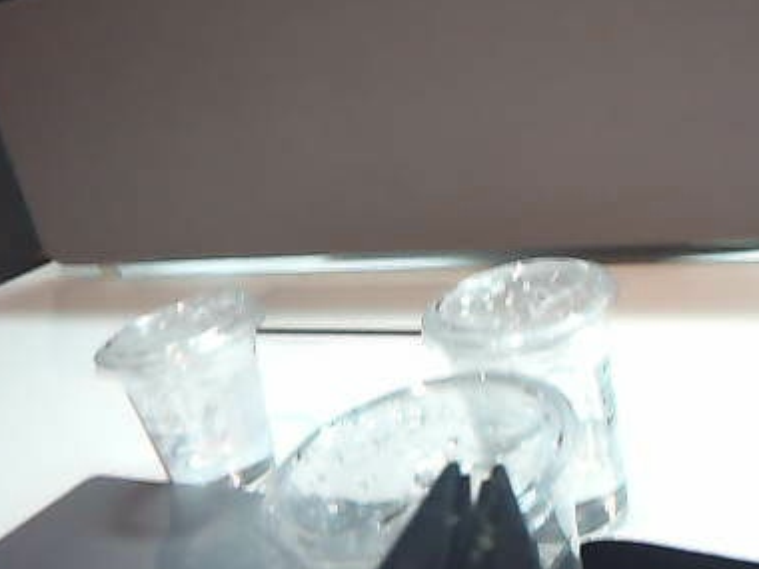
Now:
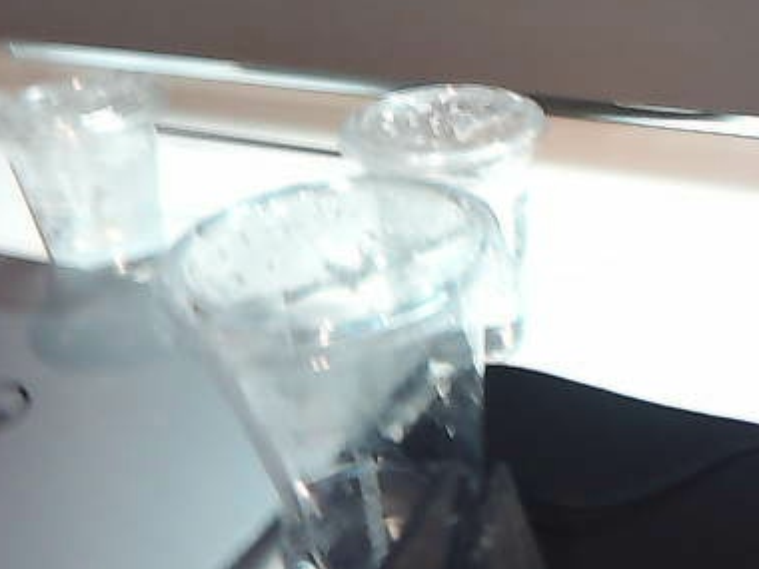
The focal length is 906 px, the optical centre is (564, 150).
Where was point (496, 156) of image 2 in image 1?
[572, 328]
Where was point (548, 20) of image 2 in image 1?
[612, 174]
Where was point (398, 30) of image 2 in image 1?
[472, 203]
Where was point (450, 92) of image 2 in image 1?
[521, 269]
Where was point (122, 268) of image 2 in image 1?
[236, 478]
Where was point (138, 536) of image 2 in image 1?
out of view
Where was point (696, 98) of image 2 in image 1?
out of view
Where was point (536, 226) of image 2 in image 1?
[627, 383]
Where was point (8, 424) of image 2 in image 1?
out of view
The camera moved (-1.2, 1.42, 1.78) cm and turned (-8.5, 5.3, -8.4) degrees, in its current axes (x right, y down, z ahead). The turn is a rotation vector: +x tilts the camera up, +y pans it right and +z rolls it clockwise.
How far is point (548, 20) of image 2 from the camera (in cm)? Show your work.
Same point in image 1: (612, 174)
Lens distortion: small
Without the rotation = (612, 174) rotated by (8.5, -5.3, 8.4) degrees = (534, 40)
Disparity in y = 40 - 20 = 20 px
Pixels from centre = 40 - 150 = -110 px
Depth = (focal length × move down - pixels from centre × move ahead) / disparity = (906 × 1.42 - (-110) × 1.78) / 20 = (1286.52 - (-195.8)) / 20 = 1482.32 / 20 = 74.1 cm
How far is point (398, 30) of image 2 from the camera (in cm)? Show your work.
Same point in image 1: (472, 203)
Lens distortion: small
Without the rotation = (472, 203) rotated by (8.5, -5.3, 8.4) degrees = (389, 48)
Disparity in y = 48 - 30 = 18 px
Pixels from centre = 48 - 150 = -102 px
Depth = (focal length × move down - pixels from centre × move ahead) / disparity = (906 × 1.42 - (-102) × 1.78) / 18 = (1286.52 - (-181.56)) / 18 = 1468.08 / 18 = 81.6 cm
